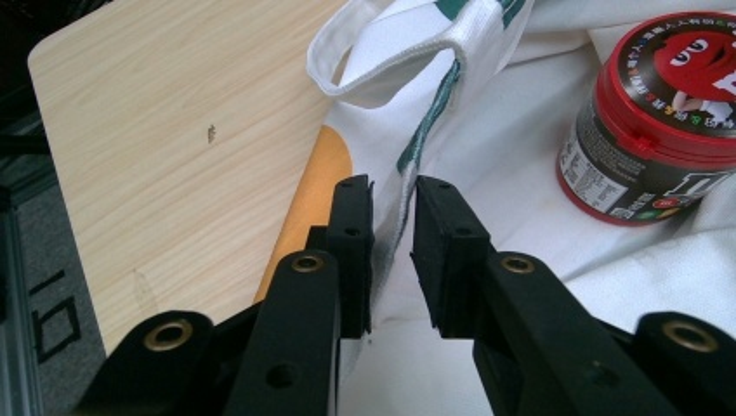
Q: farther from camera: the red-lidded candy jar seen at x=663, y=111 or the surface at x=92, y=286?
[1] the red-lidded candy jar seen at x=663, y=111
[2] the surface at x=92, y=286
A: [2] the surface at x=92, y=286
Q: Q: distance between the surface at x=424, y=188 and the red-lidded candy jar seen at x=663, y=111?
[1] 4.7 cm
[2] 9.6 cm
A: [2] 9.6 cm
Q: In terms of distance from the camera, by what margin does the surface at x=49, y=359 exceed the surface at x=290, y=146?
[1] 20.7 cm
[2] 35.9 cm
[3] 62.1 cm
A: [3] 62.1 cm
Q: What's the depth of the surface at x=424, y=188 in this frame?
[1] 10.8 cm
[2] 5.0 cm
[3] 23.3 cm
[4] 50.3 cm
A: [1] 10.8 cm
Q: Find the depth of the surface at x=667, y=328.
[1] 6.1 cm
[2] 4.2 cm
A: [1] 6.1 cm
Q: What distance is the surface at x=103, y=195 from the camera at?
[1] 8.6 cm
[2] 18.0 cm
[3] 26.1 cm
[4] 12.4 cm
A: [3] 26.1 cm
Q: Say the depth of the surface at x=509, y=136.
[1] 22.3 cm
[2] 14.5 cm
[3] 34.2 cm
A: [1] 22.3 cm
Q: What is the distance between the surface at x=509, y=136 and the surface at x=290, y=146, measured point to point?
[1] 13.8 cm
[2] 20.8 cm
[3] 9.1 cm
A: [1] 13.8 cm
